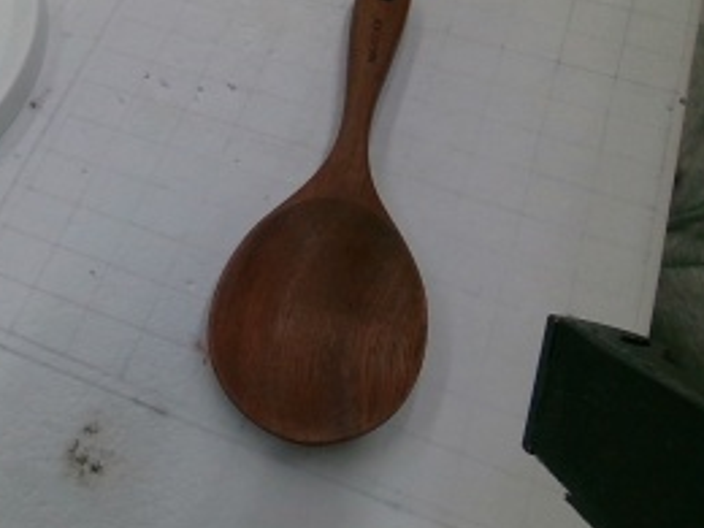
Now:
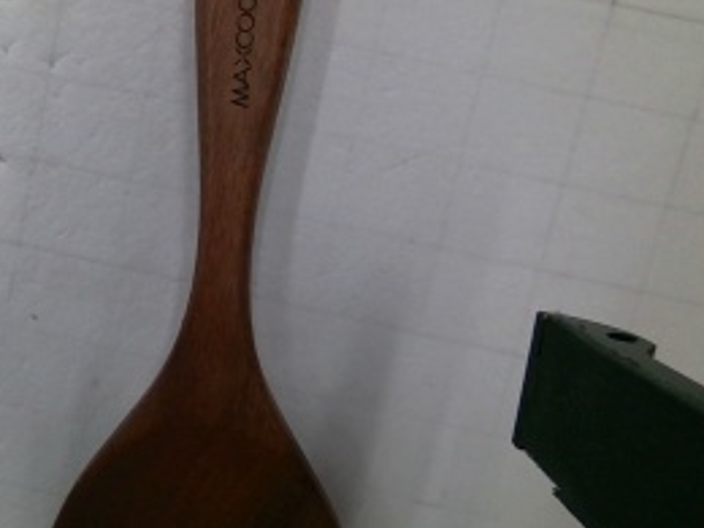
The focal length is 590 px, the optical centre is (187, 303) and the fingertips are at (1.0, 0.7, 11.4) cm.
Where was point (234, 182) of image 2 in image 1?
[365, 92]
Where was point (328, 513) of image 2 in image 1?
[410, 262]
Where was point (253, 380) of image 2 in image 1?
[368, 183]
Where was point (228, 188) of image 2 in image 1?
[362, 93]
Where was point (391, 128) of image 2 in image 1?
[445, 98]
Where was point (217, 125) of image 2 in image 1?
[358, 67]
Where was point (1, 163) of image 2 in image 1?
[233, 90]
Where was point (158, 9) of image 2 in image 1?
[327, 38]
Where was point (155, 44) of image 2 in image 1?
[324, 51]
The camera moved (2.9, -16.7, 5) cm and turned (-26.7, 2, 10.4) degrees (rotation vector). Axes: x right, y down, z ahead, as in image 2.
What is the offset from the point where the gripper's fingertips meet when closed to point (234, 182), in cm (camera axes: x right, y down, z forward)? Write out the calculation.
Same point in image 1: (365, 92)
Lens distortion: small
With the camera's turn undone = (365, 92) rotated by (26.7, -2, -10.4) degrees = (318, -354)
Parallax in y = -354 - 182 = -536 px
Pixels from centre = -354 - 303 = -657 px
Depth = (focal length * move down - pixels from centre * move ahead) / parallax = (590 * (-16.7) - (-657) * 5) / (-536) = (-9853 - (-3285)) / (-536) = -6568 / (-536) = 12.3 cm
Right of the camera = (x - centre x) * depth / focal length = (234 - 187) * 12.3 / 590 = 1.0 cm
Down from the camera = (y - centre y) * depth / focal length = (182 - 303) * 12.3 / 590 = -2.5 cm
Offset = (right, down, depth) - fingertips = (1.0, -2.5, 12.3) - (1.0, 0.7, 11.4) = (0.0, -3.2, 0.9) cm
If I closed now, would that point be between the fingertips? no
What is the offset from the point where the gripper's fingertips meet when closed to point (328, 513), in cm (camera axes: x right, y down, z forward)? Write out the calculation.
Same point in image 1: (410, 262)
Lens distortion: small
With the camera's turn undone = (410, 262) rotated by (26.7, -2, -10.4) degrees = (383, -91)
Parallax in y = -91 - 513 = -604 px
Pixels from centre = -91 - 303 = -394 px
Depth = (focal length * move down - pixels from centre * move ahead) / parallax = (590 * (-16.7) - (-394) * 5) / (-604) = (-9853 - (-1970)) / (-604) = -7883 / (-604) = 13.1 cm
Right of the camera = (x - centre x) * depth / focal length = (328 - 187) * 13.1 / 590 = 3.1 cm
Down from the camera = (y - centre y) * depth / focal length = (513 - 303) * 13.1 / 590 = 4.7 cm
Offset = (right, down, depth) - fingertips = (3.1, 4.7, 13.1) - (1.0, 0.7, 11.4) = (2.1, 4.0, 1.7) cm
If I closed now, would that point be between the fingertips? no
